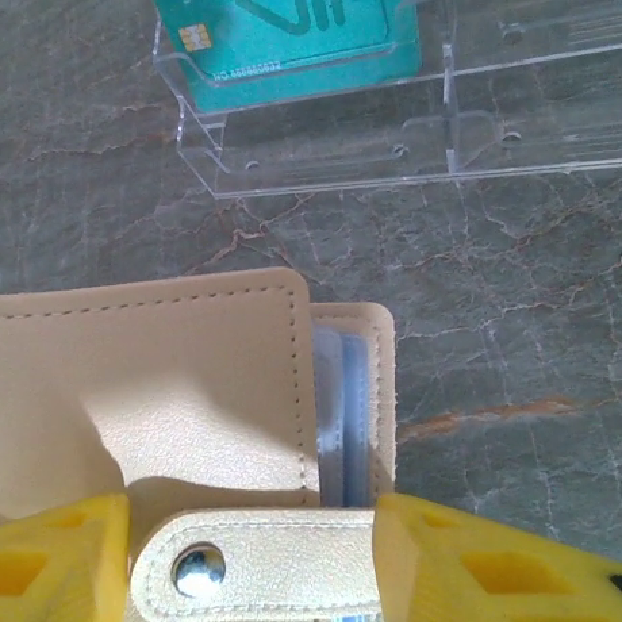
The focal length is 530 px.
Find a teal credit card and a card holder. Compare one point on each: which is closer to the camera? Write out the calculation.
Teal credit card: at (287, 42), depth ~ 18.0 cm
Card holder: at (138, 392), depth ~ 9.1 cm
Compare the depths: 9.1 < 18.0
Closer to the camera: card holder
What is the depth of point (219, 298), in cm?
9.1
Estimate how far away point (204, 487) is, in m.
0.091
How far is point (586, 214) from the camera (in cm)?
16.7
